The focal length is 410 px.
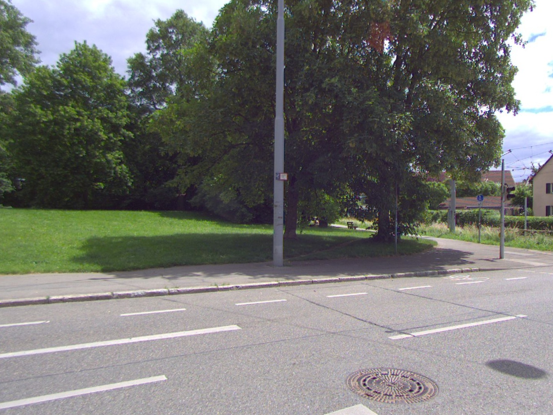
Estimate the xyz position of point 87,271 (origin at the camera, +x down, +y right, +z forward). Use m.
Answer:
(1.55, -4.74, 10.48)

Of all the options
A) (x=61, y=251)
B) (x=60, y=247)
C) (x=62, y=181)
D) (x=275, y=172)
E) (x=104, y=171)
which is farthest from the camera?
(x=104, y=171)

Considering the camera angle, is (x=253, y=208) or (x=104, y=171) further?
(x=104, y=171)

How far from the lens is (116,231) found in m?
19.0

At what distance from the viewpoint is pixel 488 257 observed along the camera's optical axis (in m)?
14.9

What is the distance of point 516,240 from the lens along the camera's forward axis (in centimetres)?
2235

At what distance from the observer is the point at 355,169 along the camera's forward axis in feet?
45.8

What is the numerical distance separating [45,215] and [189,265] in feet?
62.6

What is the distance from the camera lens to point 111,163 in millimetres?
35364

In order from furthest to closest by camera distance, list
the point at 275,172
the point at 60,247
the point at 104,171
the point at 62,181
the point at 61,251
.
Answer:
1. the point at 104,171
2. the point at 62,181
3. the point at 60,247
4. the point at 61,251
5. the point at 275,172

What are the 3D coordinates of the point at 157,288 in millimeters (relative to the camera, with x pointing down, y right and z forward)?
(1596, -2413, 8393)

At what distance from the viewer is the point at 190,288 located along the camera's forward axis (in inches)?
344

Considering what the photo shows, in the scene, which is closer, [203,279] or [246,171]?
[203,279]

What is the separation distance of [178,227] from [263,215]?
13.4 metres

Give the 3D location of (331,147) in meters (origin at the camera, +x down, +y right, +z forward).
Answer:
(-2.08, 1.98, 14.56)

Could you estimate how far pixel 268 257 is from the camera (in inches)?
547

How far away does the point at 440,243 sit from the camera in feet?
69.5

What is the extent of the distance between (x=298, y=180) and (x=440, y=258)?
6.03 metres

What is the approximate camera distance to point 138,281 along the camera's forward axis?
8.89 m

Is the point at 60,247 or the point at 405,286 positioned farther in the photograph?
the point at 60,247

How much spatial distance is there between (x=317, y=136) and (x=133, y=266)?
825 centimetres

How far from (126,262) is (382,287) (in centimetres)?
703

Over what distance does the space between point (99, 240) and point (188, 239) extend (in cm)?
327
